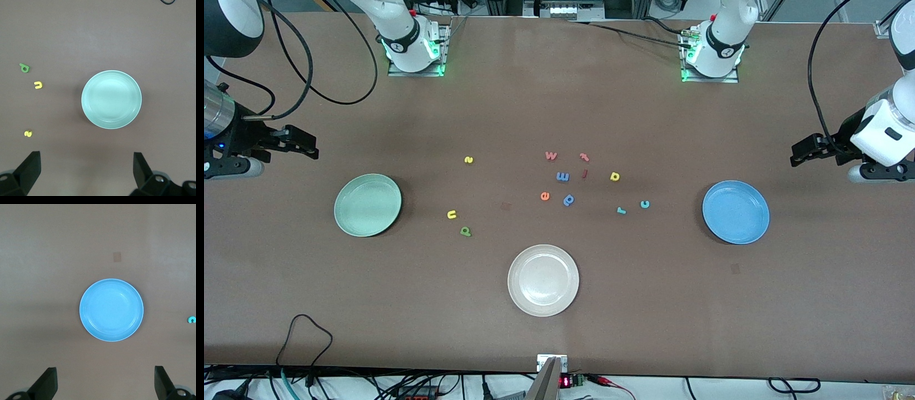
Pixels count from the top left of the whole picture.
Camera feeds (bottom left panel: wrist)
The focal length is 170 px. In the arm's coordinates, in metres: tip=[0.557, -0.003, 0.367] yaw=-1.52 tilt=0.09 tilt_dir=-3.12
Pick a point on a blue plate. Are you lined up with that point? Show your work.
Blue plate: pixel (112, 310)
Spot straight below the gripper: (114, 307)
Offset right in the picture ≈ -0.006 m
Offset up in the picture ≈ -0.009 m
Picture right, in the arm's axes = (cos(yaw), sin(yaw)) = (cos(-1.52), sin(-1.52)) = (0.051, -0.999)
Picture up, in the arm's axes = (-sin(yaw), cos(yaw)) = (0.999, 0.051)
Move = offset right * picture right + offset up * picture up = -0.006 * (0.051, -0.999) + (-0.009) * (0.999, 0.051) = (-0.009, 0.006) m
Target = tip + move = (0.557, -0.003) + (-0.009, 0.006) = (0.548, 0.003) m
Distance to move = sqrt((-0.009)^2 + 0.006^2) = 0.011 m
Lined up (within 0.02 m)? 0.011 < 0.02, so yes
